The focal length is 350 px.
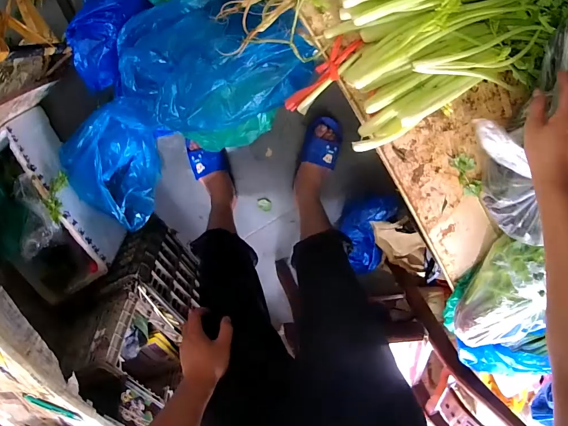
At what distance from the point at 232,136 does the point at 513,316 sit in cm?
75.8

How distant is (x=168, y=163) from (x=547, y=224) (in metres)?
1.02

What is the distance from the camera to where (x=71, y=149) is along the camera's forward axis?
88.7 centimetres

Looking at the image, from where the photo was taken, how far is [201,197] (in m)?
1.12

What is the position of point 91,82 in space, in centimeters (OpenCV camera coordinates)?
(-54.6, -33.7, 80.2)

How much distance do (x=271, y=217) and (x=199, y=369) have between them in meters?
0.74

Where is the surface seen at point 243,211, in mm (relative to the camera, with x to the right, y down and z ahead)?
(-138, -5, 1177)

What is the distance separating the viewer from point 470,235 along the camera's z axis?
0.62m

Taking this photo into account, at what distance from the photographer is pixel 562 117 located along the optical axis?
327 millimetres

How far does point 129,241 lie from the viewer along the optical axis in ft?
3.64

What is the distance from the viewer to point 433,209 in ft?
1.93

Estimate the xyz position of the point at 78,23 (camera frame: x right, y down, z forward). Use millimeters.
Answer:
(-553, -457, 677)

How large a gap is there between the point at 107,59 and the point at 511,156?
2.978ft

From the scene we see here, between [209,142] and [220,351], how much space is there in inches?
20.93

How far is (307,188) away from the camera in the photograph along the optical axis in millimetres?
1013

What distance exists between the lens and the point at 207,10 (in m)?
0.61

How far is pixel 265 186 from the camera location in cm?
113.5
